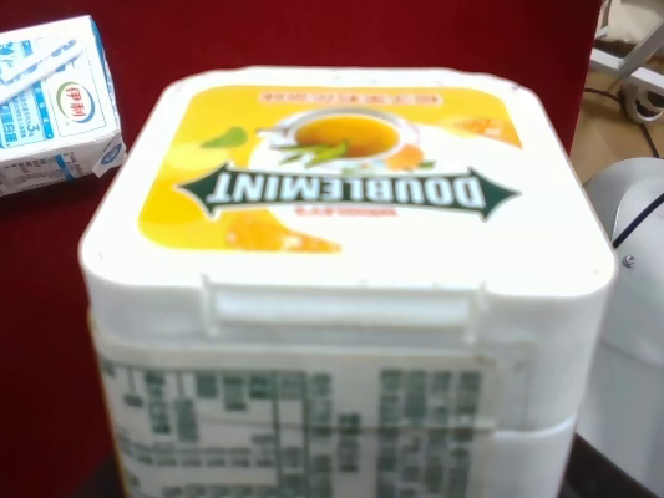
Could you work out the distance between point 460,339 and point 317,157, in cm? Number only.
2.6
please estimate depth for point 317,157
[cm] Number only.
7.9
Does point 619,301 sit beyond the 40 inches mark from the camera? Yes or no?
no
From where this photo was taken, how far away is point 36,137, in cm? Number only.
33.7
